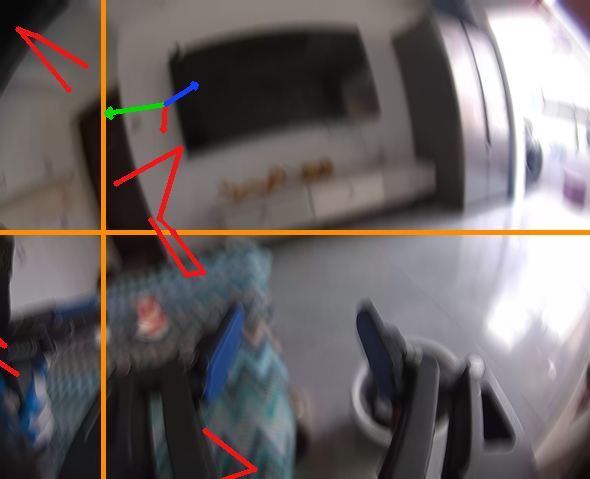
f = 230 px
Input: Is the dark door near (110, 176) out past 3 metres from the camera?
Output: No.
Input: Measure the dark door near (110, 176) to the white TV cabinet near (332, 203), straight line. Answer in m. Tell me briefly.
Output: Around 2.40 metres, point to point.
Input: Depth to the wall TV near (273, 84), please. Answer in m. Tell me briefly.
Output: Around 1.33 metres.
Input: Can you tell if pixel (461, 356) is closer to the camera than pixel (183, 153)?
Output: Yes.
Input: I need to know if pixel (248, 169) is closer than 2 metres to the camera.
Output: Yes.
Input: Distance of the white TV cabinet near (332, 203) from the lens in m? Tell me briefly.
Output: Approximately 1.57 metres.
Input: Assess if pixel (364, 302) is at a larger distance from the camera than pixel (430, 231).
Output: No.
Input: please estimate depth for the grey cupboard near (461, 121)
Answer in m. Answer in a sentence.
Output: The depth is 1.17 metres.
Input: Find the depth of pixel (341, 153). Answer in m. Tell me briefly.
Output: 1.72 metres.
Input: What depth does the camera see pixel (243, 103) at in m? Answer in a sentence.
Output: It's about 1.35 metres away.
